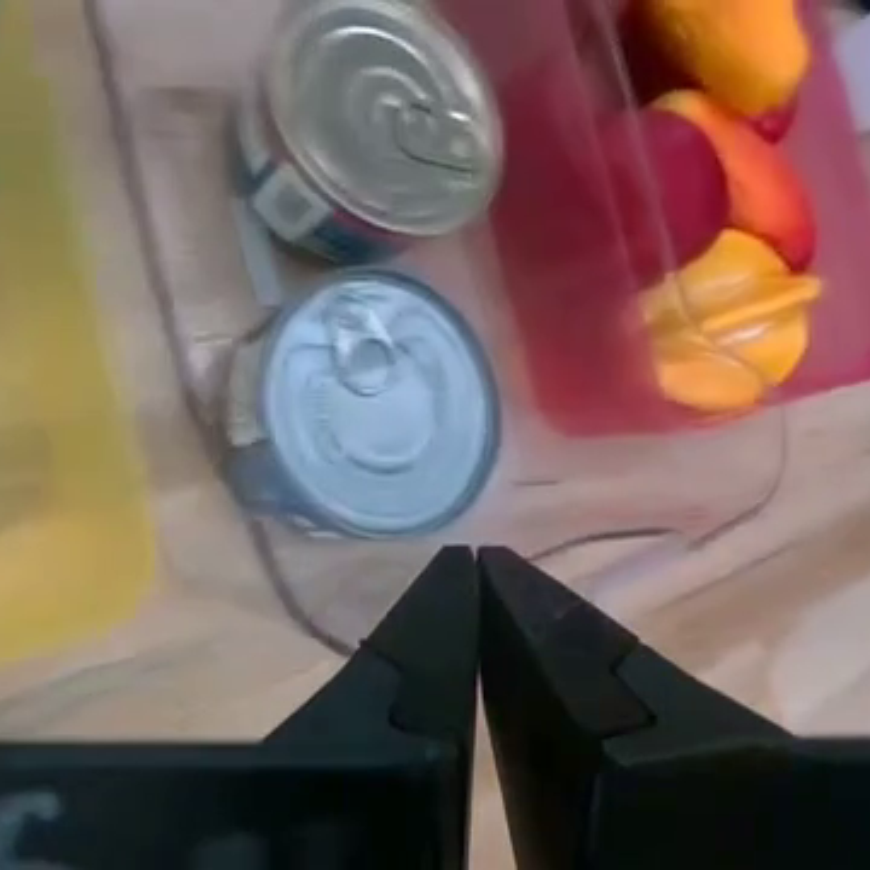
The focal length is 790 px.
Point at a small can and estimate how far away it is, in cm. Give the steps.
Pixel: (366, 117)
Opposite edges: (235, 131), (501, 131)
Span in the image = 501 - 235 = 266 px
Actual span: about 9.0 cm
Distance = focal length * actual span / span in the image = 790 * 9.0 / 266 = 26.7 cm
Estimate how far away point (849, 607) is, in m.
0.42
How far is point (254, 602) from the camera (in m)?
0.25
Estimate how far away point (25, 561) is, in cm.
21.5
